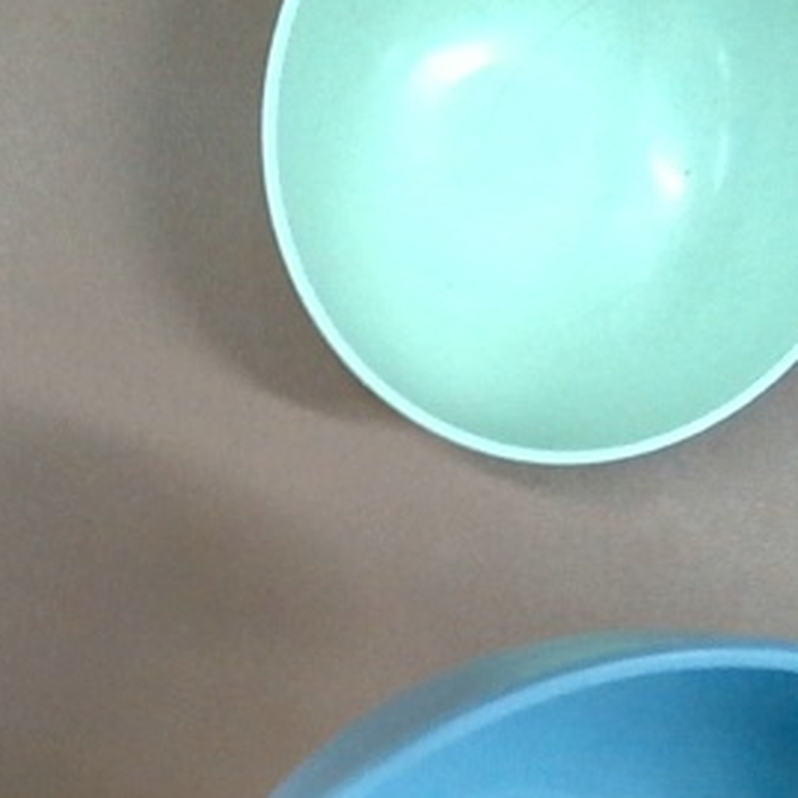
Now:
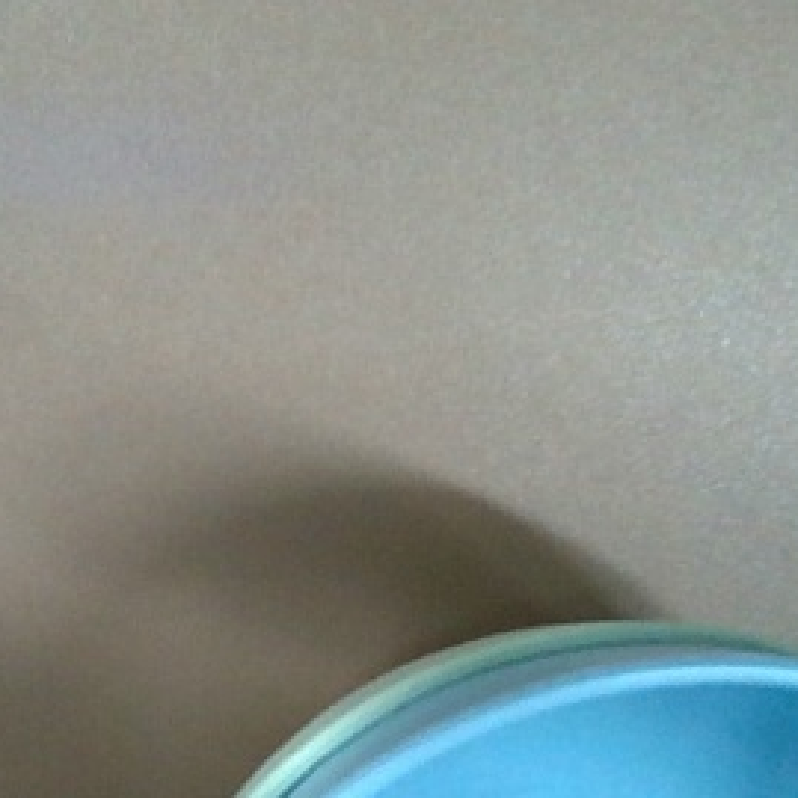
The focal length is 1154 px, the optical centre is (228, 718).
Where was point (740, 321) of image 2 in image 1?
hidden
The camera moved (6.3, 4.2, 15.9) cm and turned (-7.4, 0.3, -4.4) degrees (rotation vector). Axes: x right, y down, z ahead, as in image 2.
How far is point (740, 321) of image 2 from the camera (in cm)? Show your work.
Match in image 1: hidden, so can't triangulate
Estimated depth ~ 17.5 cm
